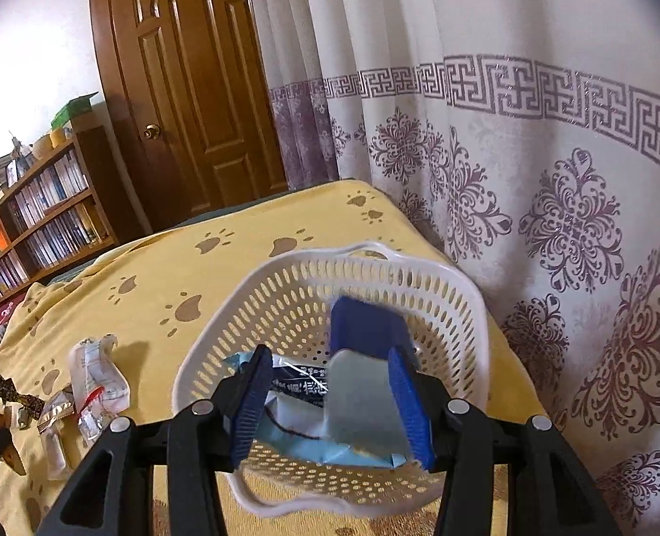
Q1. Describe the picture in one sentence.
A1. A two-fingered gripper reaches over a white basket resting on a yellow blanket in a room with a patterned curtain, a wooden door and a bookshelf.

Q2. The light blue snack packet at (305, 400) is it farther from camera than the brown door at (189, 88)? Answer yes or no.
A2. No.

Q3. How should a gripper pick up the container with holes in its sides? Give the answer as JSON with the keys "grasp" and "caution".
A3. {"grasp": "hold it by the rim or a handle", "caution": "keep it level so the contents do not spill"}

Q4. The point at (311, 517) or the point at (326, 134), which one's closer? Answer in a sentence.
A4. Pretty sure it's the point at (311, 517).

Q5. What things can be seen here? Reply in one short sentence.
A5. There is a basket with packets in it, a paw-print blanket, some wrapped items, a curtain, a door and a bookshelf.

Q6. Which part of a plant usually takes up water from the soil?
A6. The roots

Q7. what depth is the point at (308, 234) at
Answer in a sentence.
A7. It's about 15.2 inches away.

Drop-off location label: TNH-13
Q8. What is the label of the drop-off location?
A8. TNH-13

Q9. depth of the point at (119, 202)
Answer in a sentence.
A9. It's about 43.1 inches away.

